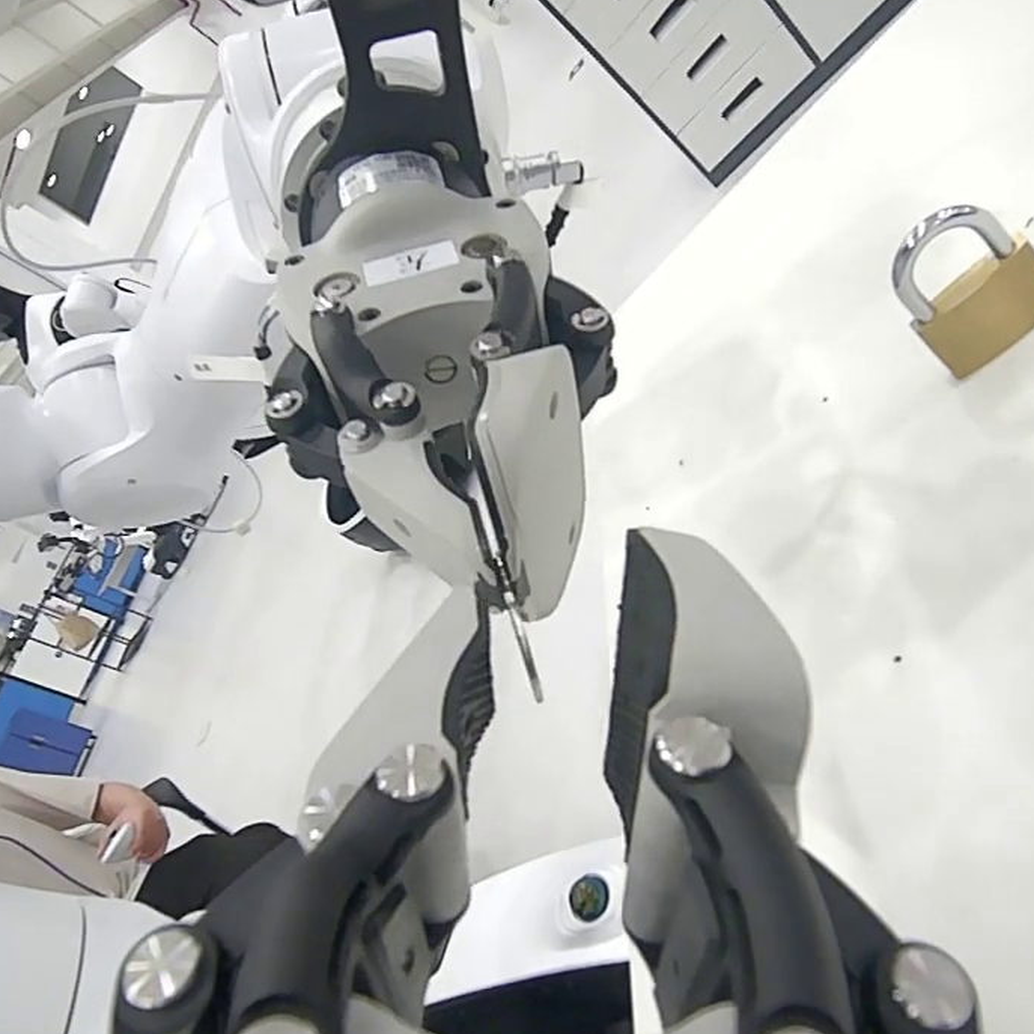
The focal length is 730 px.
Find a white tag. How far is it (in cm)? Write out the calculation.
Location: (417, 259)
Opposite edges: (363, 274), (457, 250)
Apparent size = √((457 − 363)² + (274 − 250)²) = 97 px
Actual size ≈ 2.5 cm
Distance from the camera = focal length × actual size ÷ apparent size = 730 × 2.5 ÷ 97 = 18.8 cm
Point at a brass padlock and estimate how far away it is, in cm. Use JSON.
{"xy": [1000, 298], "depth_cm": 25.0}
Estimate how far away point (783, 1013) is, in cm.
6.5
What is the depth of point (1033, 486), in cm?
23.4
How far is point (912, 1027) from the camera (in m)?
0.065
